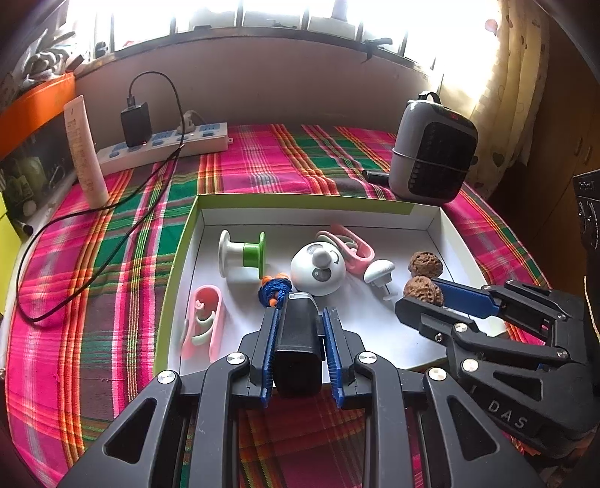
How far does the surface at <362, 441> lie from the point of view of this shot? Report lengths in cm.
approx. 10.3 centimetres

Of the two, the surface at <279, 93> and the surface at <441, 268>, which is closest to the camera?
the surface at <441, 268>

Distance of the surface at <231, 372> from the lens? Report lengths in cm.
approx. 7.0 centimetres

